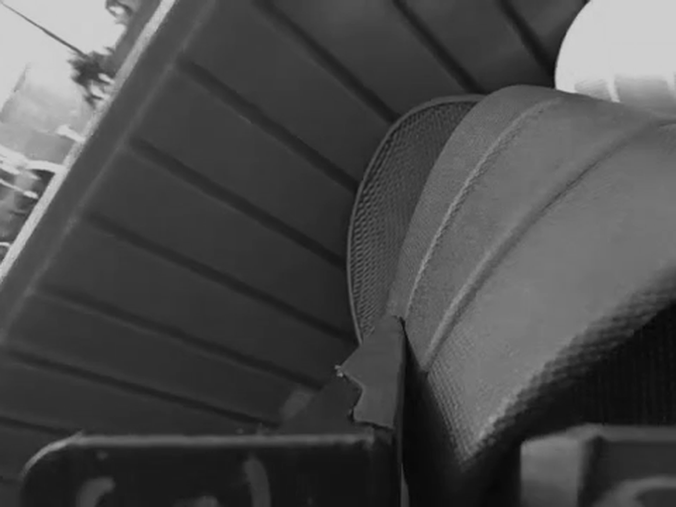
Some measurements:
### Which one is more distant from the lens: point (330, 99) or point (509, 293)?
Point (330, 99)

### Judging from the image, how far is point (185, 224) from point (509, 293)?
5 inches

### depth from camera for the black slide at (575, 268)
3 inches

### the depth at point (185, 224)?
7 inches

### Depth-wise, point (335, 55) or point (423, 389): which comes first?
Point (423, 389)

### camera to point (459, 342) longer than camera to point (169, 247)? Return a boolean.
False

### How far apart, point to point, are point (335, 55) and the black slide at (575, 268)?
5 inches

